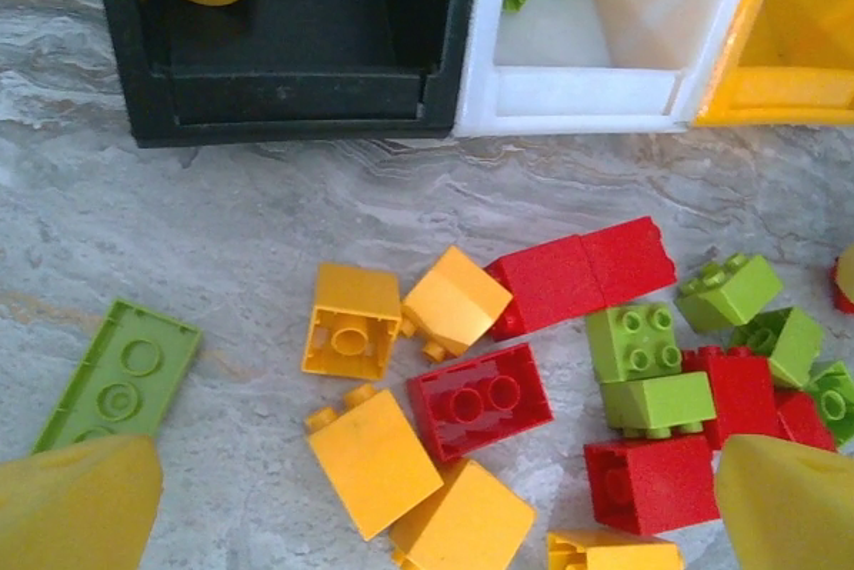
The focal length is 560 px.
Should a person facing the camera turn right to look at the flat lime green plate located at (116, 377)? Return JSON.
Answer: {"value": "yes"}
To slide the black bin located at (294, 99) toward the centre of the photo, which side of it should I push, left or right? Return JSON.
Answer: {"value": "left"}
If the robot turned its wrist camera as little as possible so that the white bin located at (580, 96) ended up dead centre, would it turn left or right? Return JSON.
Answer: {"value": "right"}
